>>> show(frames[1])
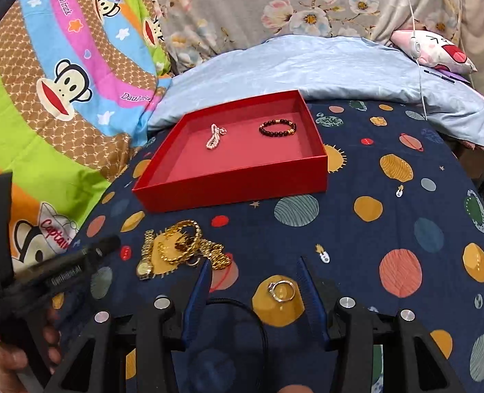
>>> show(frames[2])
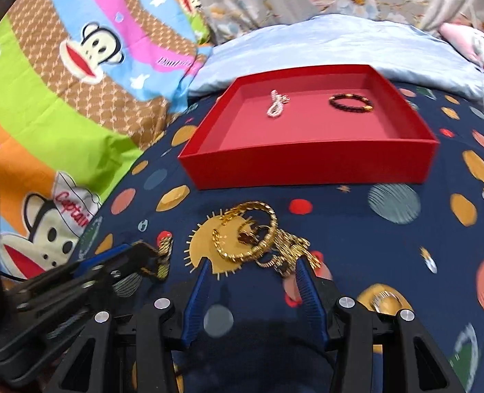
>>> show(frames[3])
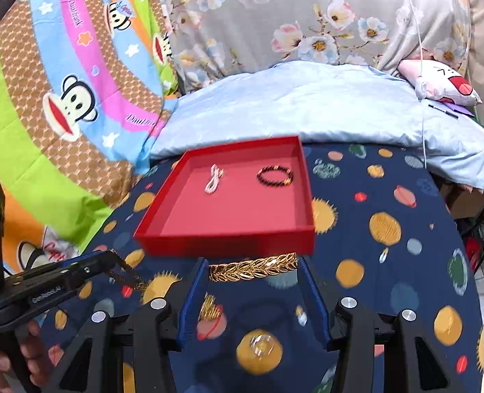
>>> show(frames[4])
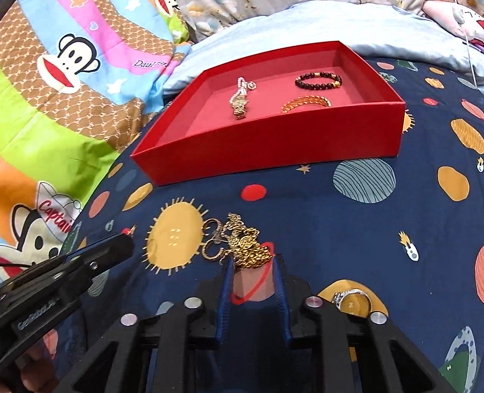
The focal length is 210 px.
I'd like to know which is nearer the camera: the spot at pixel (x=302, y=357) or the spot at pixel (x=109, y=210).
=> the spot at pixel (x=302, y=357)
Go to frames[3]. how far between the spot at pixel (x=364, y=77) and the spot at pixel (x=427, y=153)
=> 68.5 centimeters
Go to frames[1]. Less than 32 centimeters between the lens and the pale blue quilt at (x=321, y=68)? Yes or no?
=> no
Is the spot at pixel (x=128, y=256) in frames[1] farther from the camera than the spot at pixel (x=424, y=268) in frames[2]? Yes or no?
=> yes
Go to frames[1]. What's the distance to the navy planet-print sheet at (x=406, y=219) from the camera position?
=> 17.5 centimeters
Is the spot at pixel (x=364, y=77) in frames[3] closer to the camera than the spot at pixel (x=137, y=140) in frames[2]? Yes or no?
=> no
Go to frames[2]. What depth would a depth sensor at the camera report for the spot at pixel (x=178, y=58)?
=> 54.0 centimeters
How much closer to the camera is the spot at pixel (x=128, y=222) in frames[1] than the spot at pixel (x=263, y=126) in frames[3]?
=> 20.5 centimeters
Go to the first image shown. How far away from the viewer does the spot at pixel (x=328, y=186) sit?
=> 23.7 centimeters
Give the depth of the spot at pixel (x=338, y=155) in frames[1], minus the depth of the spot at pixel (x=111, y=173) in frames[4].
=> -5.2 centimeters
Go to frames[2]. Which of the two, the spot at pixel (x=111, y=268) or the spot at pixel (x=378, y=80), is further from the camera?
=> the spot at pixel (x=378, y=80)
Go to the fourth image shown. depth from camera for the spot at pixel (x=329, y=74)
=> 25.2 centimeters
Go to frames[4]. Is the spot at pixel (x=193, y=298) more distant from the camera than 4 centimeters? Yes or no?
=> yes
